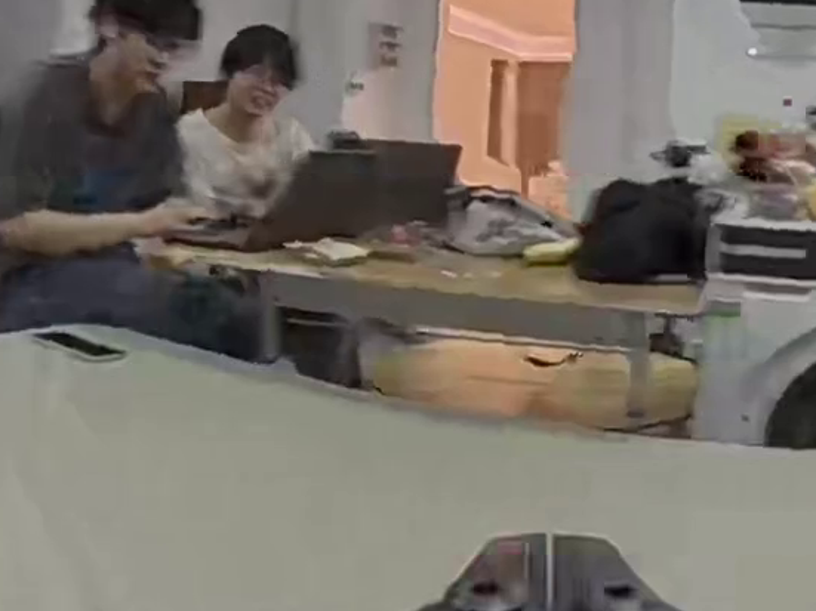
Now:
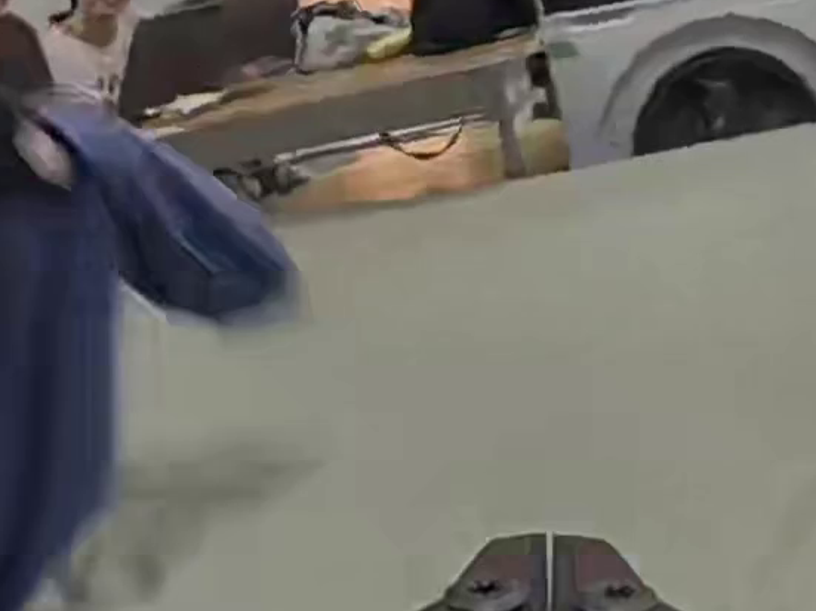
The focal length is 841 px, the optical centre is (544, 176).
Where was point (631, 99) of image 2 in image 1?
[780, 375]
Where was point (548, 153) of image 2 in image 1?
[669, 397]
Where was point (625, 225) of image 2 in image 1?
[789, 535]
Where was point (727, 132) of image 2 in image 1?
out of view
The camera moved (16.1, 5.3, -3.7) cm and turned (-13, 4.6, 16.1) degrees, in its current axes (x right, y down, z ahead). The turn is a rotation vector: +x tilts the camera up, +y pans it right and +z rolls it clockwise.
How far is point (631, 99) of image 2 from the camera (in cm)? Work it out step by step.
In image 1: (780, 375)
Lens distortion: too large to triangulate
Estimated depth ≈ 145.8 cm
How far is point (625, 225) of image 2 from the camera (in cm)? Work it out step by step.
In image 1: (789, 535)
Lens distortion: too large to triangulate
Estimated depth ≈ 89.4 cm
